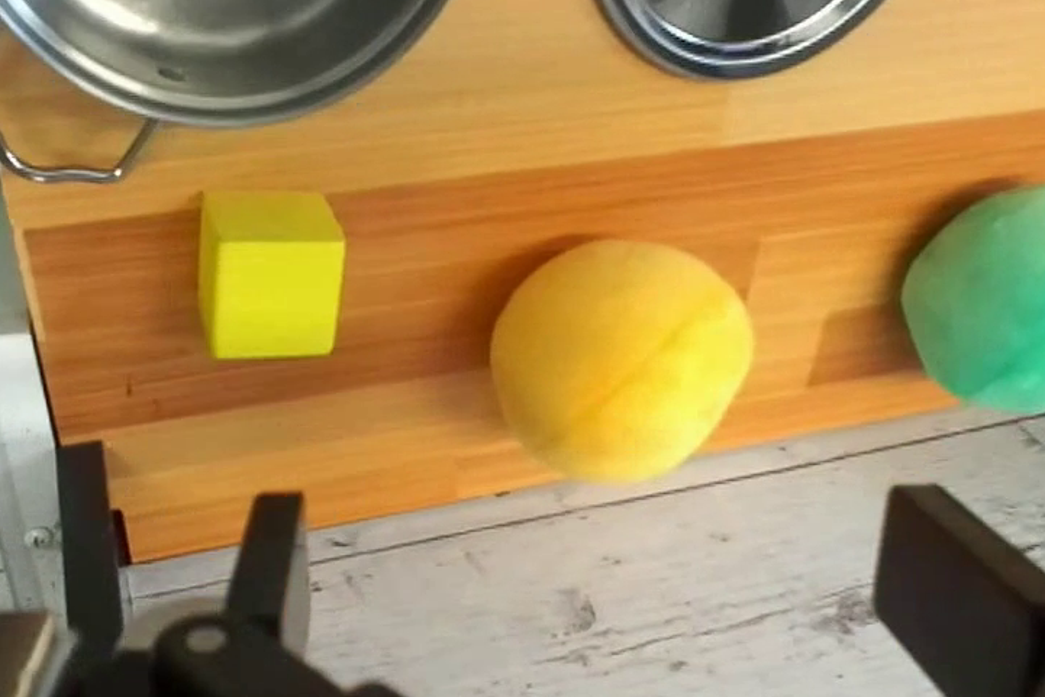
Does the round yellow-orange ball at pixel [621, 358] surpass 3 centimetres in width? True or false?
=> True
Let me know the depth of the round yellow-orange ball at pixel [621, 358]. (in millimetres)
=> Roughly 243 millimetres
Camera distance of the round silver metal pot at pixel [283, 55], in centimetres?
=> Roughly 21.9 centimetres
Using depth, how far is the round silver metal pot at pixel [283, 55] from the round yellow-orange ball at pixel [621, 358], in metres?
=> Roughly 0.099 metres
